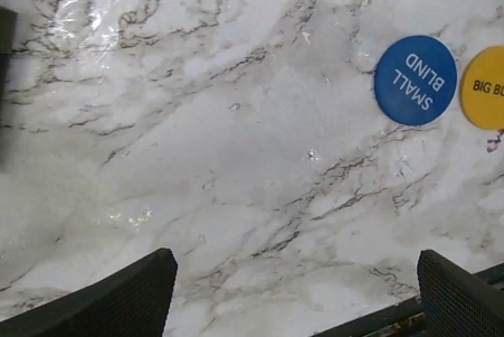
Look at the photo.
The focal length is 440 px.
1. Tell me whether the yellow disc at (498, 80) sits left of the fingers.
no
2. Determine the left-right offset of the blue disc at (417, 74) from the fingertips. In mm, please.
63 millimetres right
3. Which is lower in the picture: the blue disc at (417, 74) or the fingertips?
the fingertips
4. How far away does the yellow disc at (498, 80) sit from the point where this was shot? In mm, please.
254 millimetres
